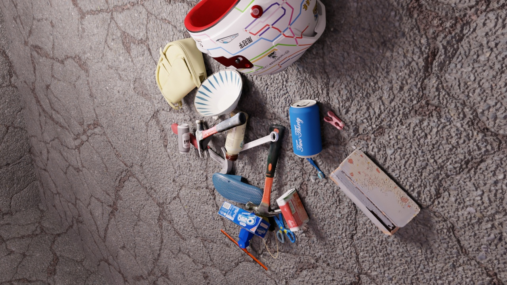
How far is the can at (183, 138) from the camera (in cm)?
135.9
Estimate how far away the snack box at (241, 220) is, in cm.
128.8
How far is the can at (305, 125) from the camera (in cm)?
98.8
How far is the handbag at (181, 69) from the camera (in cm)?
124.2
